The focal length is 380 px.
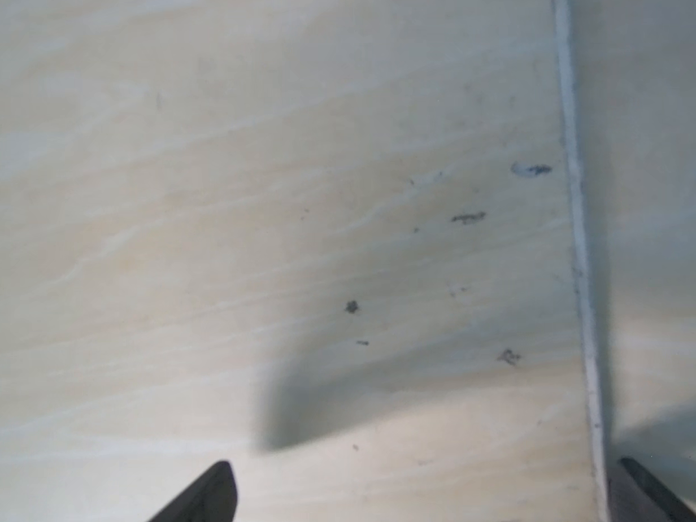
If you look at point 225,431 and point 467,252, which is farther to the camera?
point 225,431

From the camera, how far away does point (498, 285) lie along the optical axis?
0.284 feet

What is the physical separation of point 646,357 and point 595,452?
25 mm

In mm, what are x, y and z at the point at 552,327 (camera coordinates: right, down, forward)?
(49, 15, 84)

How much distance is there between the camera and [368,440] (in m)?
0.10

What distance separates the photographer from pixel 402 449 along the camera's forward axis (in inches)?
3.87

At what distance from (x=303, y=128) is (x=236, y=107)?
0.02 m

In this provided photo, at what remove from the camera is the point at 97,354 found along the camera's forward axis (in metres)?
0.12

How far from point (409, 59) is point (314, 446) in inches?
3.78

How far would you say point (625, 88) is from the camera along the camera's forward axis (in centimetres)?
7.2

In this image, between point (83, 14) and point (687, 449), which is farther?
point (83, 14)

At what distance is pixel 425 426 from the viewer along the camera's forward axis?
0.10m

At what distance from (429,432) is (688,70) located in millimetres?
95

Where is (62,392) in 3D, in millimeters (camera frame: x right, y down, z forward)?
(-83, 37, 129)

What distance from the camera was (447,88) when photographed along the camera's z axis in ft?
0.28

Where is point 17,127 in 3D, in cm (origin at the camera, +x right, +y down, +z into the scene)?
(-8.9, -3.4, 12.2)

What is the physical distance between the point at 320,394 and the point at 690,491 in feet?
0.31

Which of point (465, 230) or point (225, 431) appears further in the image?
point (225, 431)

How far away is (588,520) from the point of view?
8.6 centimetres

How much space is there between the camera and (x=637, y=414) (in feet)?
0.26

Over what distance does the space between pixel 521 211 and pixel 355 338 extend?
5.1 centimetres
